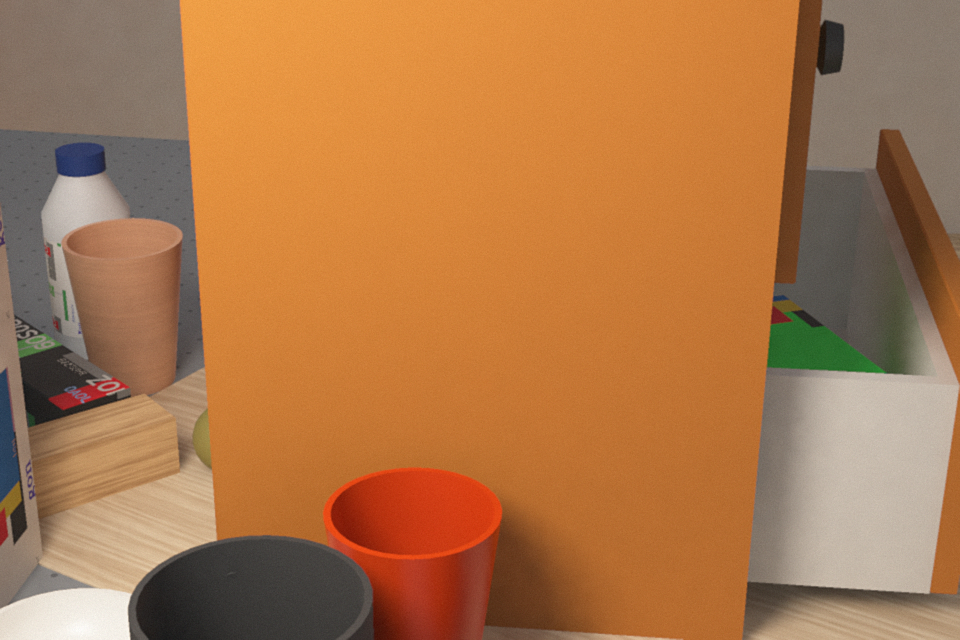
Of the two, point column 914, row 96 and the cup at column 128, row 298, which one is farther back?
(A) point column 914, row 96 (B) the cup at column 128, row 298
(A) point column 914, row 96
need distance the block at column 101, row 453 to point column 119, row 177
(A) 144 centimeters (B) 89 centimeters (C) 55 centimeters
(C) 55 centimeters
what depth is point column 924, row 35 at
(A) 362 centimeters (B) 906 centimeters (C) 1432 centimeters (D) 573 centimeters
(A) 362 centimeters
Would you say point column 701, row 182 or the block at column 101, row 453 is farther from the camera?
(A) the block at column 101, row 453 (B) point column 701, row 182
(A) the block at column 101, row 453
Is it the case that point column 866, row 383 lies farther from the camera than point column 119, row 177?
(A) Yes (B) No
(B) No
